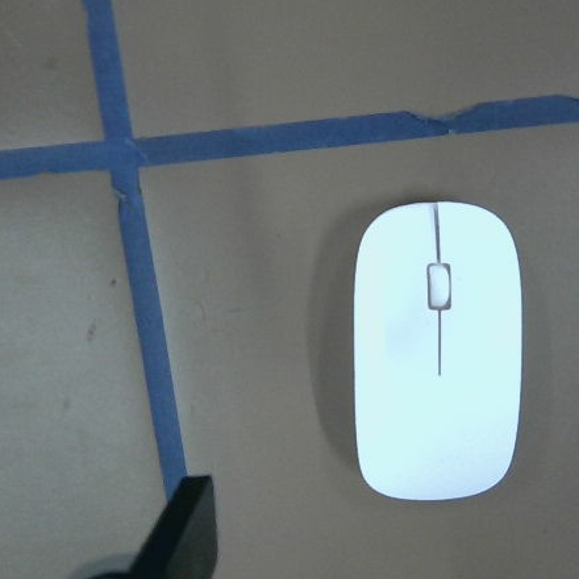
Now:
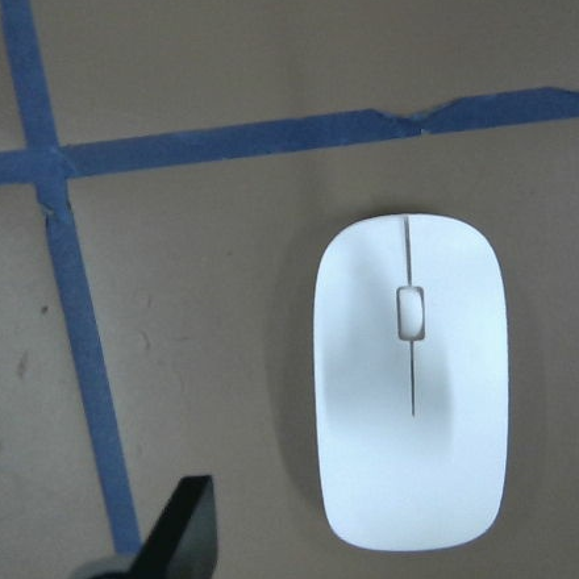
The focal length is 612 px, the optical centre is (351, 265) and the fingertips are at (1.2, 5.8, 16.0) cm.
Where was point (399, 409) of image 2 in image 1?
[426, 369]
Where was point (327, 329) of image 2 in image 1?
[365, 299]
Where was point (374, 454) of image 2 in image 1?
[404, 409]
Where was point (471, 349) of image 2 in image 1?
[491, 318]
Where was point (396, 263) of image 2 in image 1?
[427, 244]
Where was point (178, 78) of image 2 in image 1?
[240, 80]
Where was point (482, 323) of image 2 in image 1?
[500, 296]
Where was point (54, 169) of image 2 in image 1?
[128, 158]
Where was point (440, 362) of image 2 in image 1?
[464, 329]
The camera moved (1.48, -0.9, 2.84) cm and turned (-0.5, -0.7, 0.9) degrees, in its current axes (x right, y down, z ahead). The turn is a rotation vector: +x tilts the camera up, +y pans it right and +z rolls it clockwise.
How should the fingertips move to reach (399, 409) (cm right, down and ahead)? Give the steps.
In image 1: (426, 369)
Lens distortion: small
Without the rotation = (426, 369) rotated by (0.5, 0.7, -0.9) degrees = (435, 362)
Shift in y = 362 - 409 = -47 px
Pixels from centre = 362 - 265 = 97 px
Depth = (focal length * move down - pixels from centre * move ahead) / shift = (612 * (-0.9) - 97 * 2.84) / (-47) = (-550.8 - 275.48) / (-47) = -826.28 / (-47) = 17.6 cm
Right of the camera = (x - centre x) * depth / focal length = (399 - 351) * 17.6 / 612 = 1.4 cm
Down from the camera = (y - centre y) * depth / focal length = (409 - 265) * 17.6 / 612 = 4.1 cm
Offset = (right, down, depth) - fingertips = (1.4, 4.1, 17.6) - (1.2, 5.8, 16.0) = (0.2, -1.7, 1.6) cm
Between the fingers? no
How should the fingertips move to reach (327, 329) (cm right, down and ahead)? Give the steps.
In image 1: (365, 299)
Lens distortion: small
Without the rotation = (365, 299) rotated by (0.5, 0.7, -0.9) degrees = (373, 293)
Shift in x = 373 - 327 = 46 px
Pixels from centre = 373 - 351 = 22 px
Depth = (focal length * move right - pixels from centre * move ahead) / shift = (612 * 1.48 - 22 * 2.84) / 46 = (905.76 - 62.48) / 46 = 843.28 / 46 = 18.3 cm
Right of the camera = (x - centre x) * depth / focal length = (327 - 351) * 18.3 / 612 = -0.7 cm
Down from the camera = (y - centre y) * depth / focal length = (329 - 265) * 18.3 / 612 = 1.9 cm
Offset = (right, down, depth) - fingertips = (-0.7, 1.9, 18.3) - (1.2, 5.8, 16.0) = (-1.9, -3.9, 2.3) cm
Between the fingers? no
